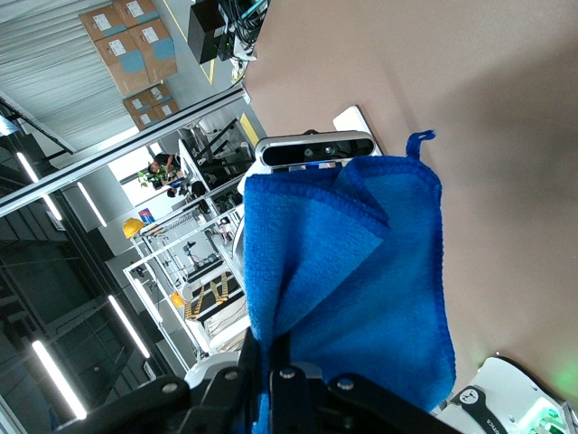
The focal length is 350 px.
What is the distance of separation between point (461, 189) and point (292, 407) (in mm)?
589

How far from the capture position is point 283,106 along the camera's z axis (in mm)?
1042

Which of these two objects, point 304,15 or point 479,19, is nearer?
point 479,19

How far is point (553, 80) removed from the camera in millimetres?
390

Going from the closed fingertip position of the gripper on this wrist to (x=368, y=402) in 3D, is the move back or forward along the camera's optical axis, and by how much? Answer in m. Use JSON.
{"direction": "back", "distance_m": 0.064}

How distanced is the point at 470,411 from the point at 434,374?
628 mm

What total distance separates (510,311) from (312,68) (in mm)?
650

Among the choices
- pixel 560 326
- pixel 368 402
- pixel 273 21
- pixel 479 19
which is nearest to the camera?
pixel 368 402

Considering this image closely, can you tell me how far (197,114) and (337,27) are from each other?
0.661 meters

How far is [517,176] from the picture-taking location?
0.490 metres

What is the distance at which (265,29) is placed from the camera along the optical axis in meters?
0.895

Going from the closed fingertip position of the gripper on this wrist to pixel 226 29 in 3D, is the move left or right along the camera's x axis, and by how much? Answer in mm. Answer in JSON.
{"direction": "left", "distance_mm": 174}

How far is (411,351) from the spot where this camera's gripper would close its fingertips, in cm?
7.4

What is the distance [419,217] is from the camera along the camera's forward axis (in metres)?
0.174

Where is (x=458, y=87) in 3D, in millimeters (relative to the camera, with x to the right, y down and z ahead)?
(240, -189, 499)

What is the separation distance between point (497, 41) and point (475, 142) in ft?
0.479

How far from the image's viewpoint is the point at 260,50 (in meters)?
0.981

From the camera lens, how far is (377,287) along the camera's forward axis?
0.175 metres

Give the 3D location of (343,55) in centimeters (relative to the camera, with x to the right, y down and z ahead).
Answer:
(10.3, -31.9, 68.2)

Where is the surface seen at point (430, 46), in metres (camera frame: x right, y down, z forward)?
(0.202, -0.250, 0.505)

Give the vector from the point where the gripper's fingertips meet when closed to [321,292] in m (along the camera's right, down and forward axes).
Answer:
(0.025, -0.025, 0.001)

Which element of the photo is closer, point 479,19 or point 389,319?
point 389,319

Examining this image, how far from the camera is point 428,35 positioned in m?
0.499

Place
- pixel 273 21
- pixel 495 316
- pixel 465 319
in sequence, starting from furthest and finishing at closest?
pixel 273 21
pixel 465 319
pixel 495 316

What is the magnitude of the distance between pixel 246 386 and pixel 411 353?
10.2 centimetres

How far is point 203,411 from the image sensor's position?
9.1 cm

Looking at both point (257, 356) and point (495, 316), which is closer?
point (257, 356)
